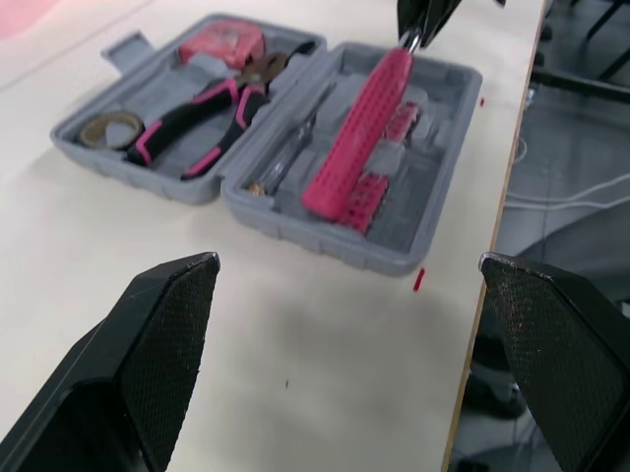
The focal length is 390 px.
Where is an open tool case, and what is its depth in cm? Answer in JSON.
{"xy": [295, 230], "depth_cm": 20.4}
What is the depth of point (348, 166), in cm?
20.7
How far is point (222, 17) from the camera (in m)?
0.349
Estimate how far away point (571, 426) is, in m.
0.067
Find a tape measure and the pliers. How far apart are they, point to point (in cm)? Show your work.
Tape measure: pixel (220, 39), depth ≈ 32.5 cm
Pliers: pixel (197, 113), depth ≈ 27.0 cm
Gap in the image plane ≈ 7.9 cm
Depth gap = 32.5 − 27.0 = 5.5 cm
Straight-line distance = √(gap in the image plane² + depth gap²) = √(7.9² + 5.5²) = 9.6 cm
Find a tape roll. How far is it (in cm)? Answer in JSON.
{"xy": [109, 130], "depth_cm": 26.5}
